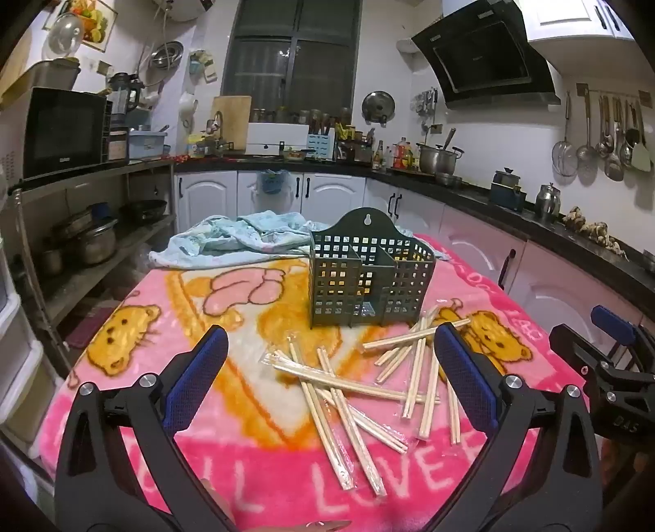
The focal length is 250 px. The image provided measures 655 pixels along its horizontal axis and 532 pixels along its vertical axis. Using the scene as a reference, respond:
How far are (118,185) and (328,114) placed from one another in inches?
68.07

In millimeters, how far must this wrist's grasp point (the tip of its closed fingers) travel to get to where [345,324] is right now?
245

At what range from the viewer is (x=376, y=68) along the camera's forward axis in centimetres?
173.9

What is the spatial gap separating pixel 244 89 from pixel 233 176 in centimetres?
106.8

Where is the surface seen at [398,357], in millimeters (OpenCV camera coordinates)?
(92, 126, 301)

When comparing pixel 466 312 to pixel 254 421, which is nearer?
pixel 254 421

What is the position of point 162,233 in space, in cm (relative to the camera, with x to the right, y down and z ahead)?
(-102.9, -16.7, 133.2)

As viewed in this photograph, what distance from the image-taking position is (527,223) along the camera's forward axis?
0.482 meters

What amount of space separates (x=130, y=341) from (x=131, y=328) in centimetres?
3.1

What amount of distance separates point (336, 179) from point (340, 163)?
0.387m

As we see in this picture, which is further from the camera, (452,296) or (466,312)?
(452,296)

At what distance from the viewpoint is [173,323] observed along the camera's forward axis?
1.033ft

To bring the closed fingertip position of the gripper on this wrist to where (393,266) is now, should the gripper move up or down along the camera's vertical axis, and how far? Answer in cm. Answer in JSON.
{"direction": "up", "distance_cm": 2.7}

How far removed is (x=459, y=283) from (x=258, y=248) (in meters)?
0.461

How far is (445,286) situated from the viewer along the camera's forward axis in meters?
0.497

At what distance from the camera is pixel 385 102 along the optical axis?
1825 mm

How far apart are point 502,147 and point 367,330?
1353 mm

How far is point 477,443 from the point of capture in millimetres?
176

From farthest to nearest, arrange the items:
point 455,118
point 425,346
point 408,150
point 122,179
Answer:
point 408,150 > point 455,118 > point 122,179 > point 425,346

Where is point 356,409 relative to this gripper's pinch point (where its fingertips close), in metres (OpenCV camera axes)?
(0.030, 0.120, 0.098)

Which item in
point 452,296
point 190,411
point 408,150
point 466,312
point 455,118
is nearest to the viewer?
point 190,411

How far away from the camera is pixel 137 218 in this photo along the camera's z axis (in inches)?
43.38

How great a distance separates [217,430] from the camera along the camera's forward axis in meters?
0.184

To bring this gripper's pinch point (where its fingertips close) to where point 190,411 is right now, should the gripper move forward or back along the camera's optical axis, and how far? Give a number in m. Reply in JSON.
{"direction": "back", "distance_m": 0.063}

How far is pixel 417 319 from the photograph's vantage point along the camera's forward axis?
379 mm

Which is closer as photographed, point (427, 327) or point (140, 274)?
point (427, 327)

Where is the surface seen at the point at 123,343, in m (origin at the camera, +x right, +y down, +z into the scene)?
(-0.282, 0.115, 0.250)
